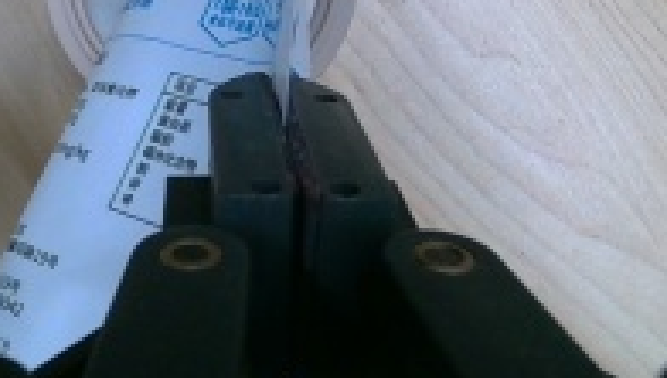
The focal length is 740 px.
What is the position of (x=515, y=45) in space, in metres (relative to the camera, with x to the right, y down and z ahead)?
(0.068, -0.055, 0.294)

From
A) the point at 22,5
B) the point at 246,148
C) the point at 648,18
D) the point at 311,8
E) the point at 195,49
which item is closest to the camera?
the point at 246,148

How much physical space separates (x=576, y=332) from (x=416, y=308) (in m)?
0.256

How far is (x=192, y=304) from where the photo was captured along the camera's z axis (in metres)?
0.067

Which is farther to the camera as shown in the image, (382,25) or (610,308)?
(610,308)

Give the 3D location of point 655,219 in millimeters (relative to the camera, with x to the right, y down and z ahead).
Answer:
(121, 10, 311)

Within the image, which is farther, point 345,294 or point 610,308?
point 610,308

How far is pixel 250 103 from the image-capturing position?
0.369 ft

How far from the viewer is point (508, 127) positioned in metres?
0.296

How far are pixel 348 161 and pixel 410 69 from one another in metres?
0.202

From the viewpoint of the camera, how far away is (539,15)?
29.5 centimetres

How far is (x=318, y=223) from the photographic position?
8.3cm

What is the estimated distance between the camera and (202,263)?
7.4 centimetres

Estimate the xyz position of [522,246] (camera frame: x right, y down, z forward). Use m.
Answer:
(0.070, 0.021, 0.301)

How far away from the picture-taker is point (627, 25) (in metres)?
0.302

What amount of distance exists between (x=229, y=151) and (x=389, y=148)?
0.656 feet

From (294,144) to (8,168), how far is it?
0.650 feet

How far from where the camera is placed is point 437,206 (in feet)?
0.962

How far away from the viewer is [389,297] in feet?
0.252

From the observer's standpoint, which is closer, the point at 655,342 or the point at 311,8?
the point at 311,8

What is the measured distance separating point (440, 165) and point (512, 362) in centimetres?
23.0

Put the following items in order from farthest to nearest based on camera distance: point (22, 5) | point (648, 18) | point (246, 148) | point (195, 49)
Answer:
point (648, 18) → point (22, 5) → point (195, 49) → point (246, 148)

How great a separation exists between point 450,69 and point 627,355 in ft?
0.425
